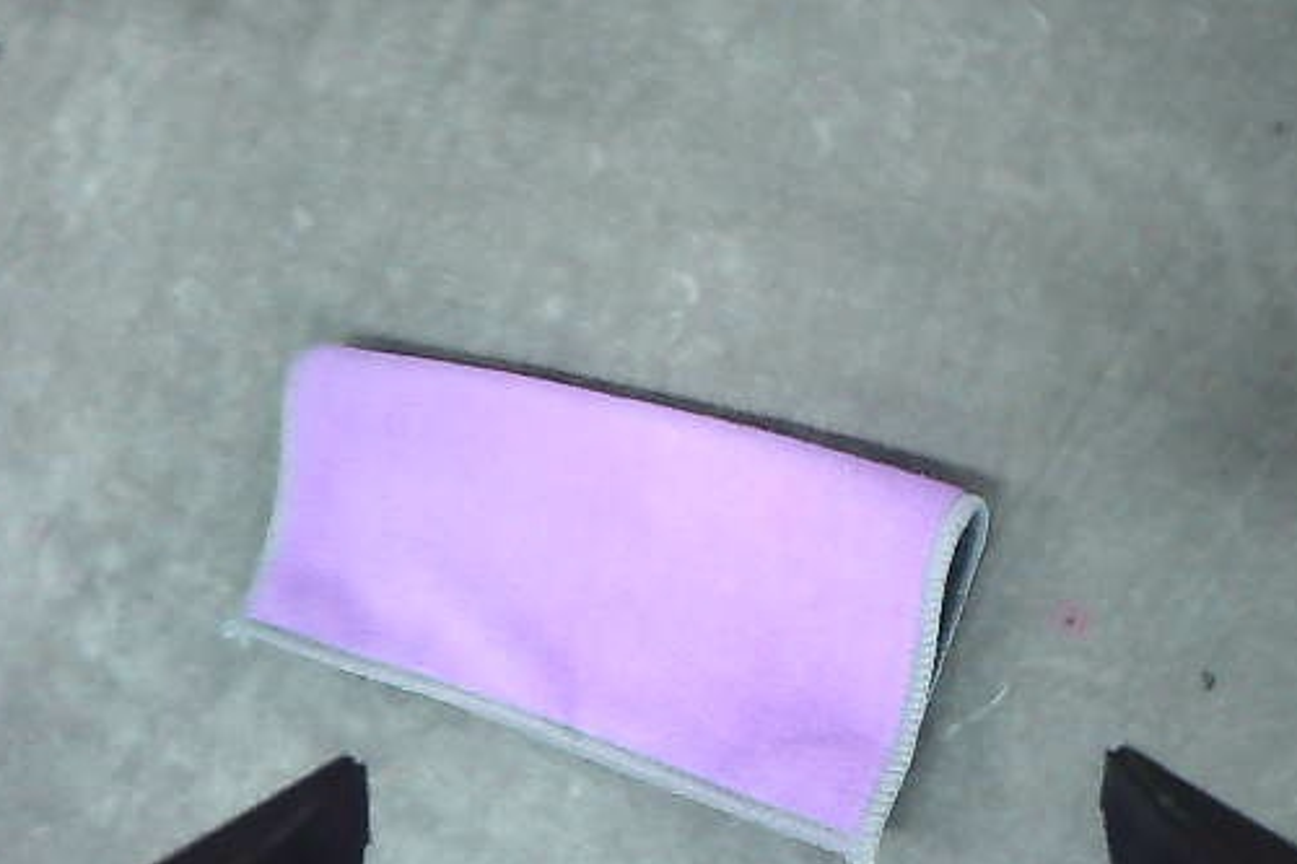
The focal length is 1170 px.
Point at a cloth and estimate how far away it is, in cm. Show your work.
Position in the image: (608, 582)
Endpoints: (540, 738), (660, 398)
Size in the image = sqrt((660 - 540)^2 + (738 - 398)^2) = 361 px
True size: about 11.4 cm
Depth = focal length * true size / size in the image = 1170 * 11.4 / 361 = 36.9 cm
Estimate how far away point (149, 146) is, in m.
0.497
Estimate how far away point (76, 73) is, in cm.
52.3
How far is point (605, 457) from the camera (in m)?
0.375
